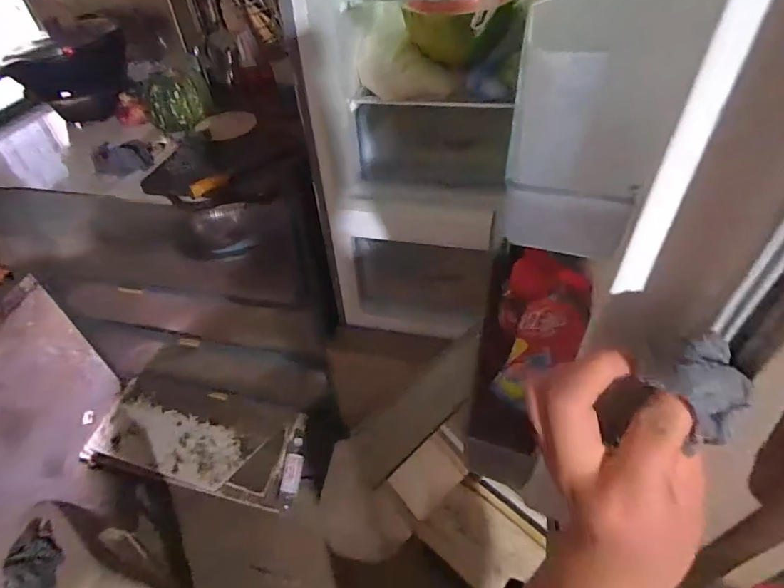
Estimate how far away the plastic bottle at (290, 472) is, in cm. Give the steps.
Endpoints: (297, 436), (287, 508)
Real size ≈ 25.3 cm
Size in pixels = sqrt((297 - 287)^2 + (508 - 436)^2) = 73 px
Focal length ≈ 450 px
Distance from the camera = focal length * real size / size in pixels = 450 * 25.3 / 73 = 156.0 cm
